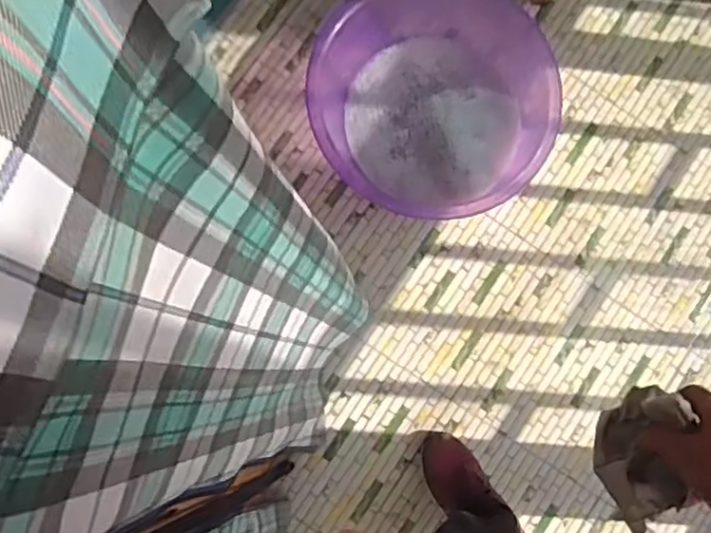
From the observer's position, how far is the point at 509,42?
48.02 inches

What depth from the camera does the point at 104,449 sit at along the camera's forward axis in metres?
0.423

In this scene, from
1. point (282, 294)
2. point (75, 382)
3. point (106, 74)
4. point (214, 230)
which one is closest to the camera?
point (106, 74)

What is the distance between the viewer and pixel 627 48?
4.155 feet

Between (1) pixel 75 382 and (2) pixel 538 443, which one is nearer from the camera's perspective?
(1) pixel 75 382

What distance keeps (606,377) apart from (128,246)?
94.8 centimetres

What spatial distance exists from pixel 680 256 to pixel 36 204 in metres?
1.137

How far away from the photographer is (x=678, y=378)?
111.1 cm

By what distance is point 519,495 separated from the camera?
3.572 ft

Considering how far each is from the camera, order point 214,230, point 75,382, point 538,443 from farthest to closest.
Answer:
point 538,443 → point 214,230 → point 75,382

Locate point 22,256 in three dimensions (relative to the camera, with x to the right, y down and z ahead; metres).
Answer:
(-0.111, -0.001, 0.258)

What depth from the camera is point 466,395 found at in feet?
3.739

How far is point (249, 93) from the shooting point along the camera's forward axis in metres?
1.275

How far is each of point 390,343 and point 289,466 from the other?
0.860ft

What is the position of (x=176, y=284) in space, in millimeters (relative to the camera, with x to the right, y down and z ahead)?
(-109, 15, 456)

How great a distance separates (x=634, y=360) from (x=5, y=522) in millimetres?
1023

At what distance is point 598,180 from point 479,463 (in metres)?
0.551

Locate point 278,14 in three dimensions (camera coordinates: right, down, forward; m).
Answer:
(-0.121, -0.432, 1.304)

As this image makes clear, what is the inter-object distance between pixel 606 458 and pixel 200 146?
363mm

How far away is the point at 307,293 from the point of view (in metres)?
0.761

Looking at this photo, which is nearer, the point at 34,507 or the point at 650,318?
the point at 34,507

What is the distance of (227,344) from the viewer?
0.579 meters
